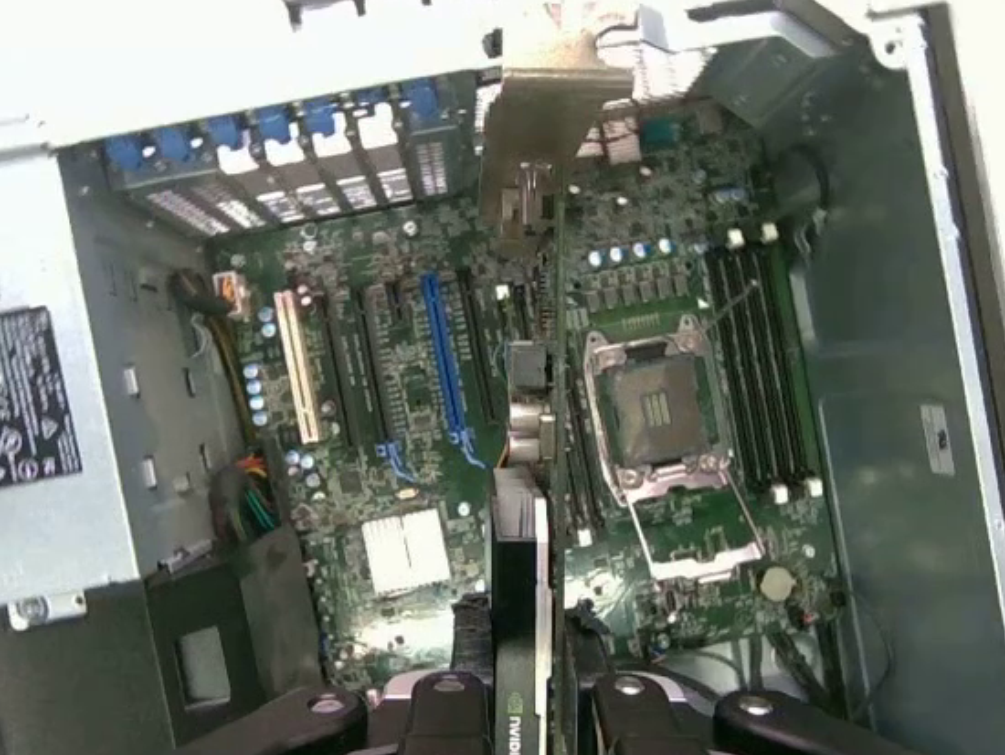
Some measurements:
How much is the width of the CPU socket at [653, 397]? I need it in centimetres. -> approximately 7.4 centimetres
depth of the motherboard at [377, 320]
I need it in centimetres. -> approximately 41.4 centimetres
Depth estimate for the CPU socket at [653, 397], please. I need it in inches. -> approximately 16.5 inches
